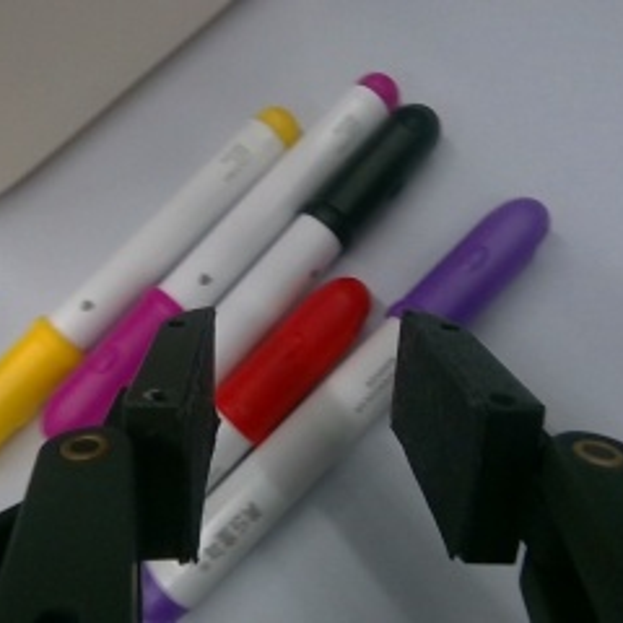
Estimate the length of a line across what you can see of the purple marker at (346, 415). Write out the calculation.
True size ≈ 1.4 cm
Endpoints: (318, 388), (363, 431)
Size in pixels = √((363 − 318)² + (431 − 388)²) = 62 px
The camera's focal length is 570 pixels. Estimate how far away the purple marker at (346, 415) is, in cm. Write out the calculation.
Distance = focal length × true size / size in pixels = 570 × 1.4 / 62 = 12.9 cm
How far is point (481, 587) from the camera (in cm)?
12.5
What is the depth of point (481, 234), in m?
0.14
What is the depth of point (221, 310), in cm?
14.5
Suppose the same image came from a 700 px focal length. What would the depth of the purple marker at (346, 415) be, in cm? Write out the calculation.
Distance = focal length × true size / size in pixels = 700 × 1.4 / 62 = 15.8 cm
